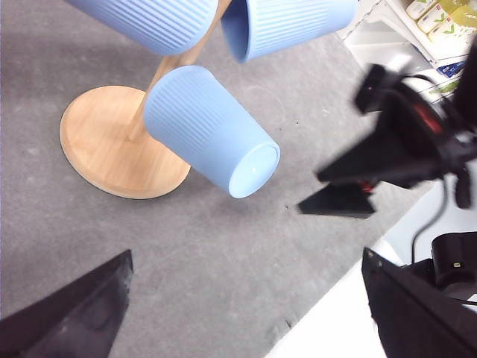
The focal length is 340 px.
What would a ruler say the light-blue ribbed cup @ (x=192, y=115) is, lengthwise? 0.128 m
